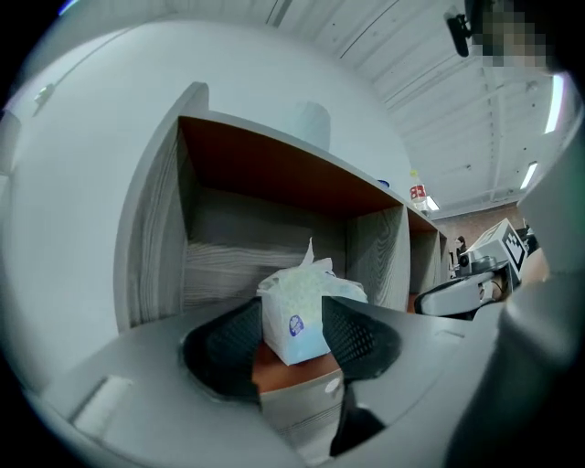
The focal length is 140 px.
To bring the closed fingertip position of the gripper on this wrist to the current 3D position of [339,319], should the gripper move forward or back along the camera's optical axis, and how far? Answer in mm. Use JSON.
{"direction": "back", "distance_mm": 38}

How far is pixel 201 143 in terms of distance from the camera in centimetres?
9.8

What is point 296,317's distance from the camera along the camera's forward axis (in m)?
0.12

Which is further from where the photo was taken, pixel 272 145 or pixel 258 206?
pixel 258 206

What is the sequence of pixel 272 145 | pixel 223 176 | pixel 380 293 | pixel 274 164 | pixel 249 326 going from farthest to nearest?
1. pixel 380 293
2. pixel 223 176
3. pixel 274 164
4. pixel 272 145
5. pixel 249 326

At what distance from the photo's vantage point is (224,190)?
19.6 cm

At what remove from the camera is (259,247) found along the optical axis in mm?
212

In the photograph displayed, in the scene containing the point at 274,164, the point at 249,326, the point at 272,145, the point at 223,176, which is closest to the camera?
the point at 249,326

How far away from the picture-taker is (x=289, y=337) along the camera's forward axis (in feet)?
0.35

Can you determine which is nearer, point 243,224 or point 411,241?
point 243,224

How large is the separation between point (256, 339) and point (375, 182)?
0.20 metres

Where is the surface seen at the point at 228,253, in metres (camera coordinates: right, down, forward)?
(-0.095, 0.033, 0.191)

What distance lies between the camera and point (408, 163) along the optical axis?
25.83 inches

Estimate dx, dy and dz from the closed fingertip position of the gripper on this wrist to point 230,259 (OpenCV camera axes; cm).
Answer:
(-9.9, -1.3, 8.2)

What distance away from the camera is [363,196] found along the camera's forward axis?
0.18m

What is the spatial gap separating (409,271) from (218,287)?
291 mm

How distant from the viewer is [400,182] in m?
0.52

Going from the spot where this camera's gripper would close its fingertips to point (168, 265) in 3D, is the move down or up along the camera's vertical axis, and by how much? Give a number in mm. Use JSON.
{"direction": "up", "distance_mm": 20}

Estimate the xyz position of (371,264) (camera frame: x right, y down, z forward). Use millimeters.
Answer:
(147, 62, 233)

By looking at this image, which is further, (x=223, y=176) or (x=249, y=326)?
(x=223, y=176)

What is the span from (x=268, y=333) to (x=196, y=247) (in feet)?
0.48

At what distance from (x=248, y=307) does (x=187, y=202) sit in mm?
148

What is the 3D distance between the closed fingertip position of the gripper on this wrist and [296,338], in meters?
0.05

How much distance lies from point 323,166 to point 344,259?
0.22 m

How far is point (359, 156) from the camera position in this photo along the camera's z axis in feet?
1.25

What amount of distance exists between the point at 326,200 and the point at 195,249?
20.9cm

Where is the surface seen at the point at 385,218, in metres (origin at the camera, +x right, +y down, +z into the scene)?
(0.165, -0.023, 0.218)
